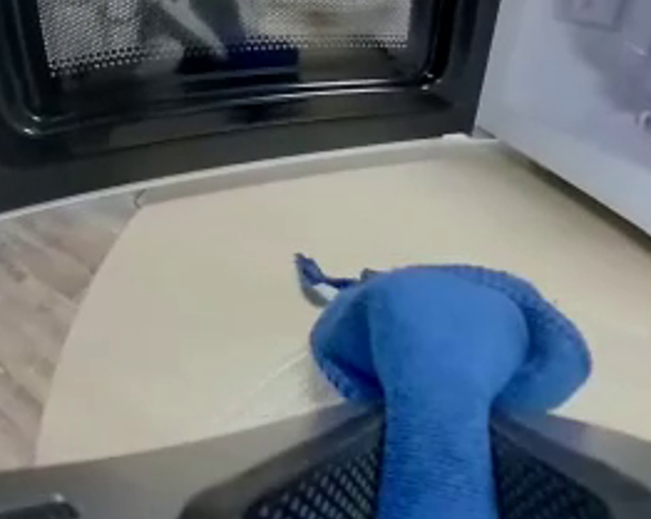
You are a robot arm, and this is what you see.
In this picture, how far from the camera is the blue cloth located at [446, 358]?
Depth: 9.2 centimeters.
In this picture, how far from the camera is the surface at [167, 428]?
Depth: 13.5 centimeters.
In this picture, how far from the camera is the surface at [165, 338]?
Depth: 16.3 centimeters.
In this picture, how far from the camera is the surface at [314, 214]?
Depth: 22.3 centimeters.
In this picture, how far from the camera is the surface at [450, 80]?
Depth: 23.5 centimeters.
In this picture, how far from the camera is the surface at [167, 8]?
Depth: 17.8 centimeters.
